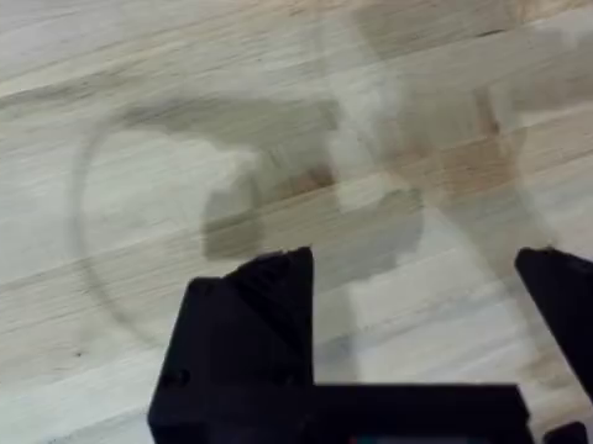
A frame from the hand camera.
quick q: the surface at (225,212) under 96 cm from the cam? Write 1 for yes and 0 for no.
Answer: 1
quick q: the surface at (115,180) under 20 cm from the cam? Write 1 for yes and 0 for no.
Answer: 0
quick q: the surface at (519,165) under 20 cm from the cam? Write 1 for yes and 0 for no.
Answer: 0
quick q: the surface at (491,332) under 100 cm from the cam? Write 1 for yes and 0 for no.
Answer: 1
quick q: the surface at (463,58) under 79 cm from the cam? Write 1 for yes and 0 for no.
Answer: 1
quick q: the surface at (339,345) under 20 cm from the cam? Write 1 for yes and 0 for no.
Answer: 0
